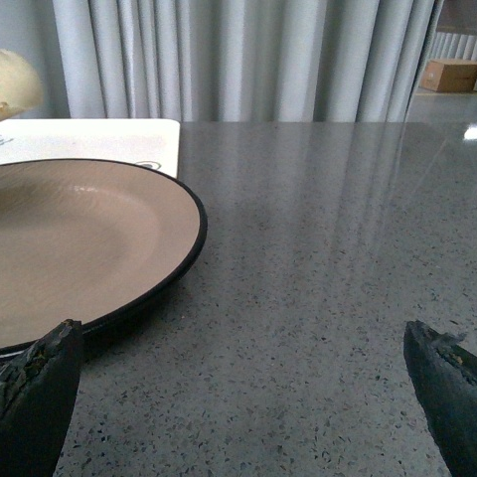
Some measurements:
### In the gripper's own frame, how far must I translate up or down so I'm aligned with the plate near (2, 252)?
7.5 centimetres down

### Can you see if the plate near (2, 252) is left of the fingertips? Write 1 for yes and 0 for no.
1

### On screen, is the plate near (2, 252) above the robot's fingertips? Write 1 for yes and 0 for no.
1

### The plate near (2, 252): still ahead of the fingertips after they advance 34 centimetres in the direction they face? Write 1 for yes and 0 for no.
0

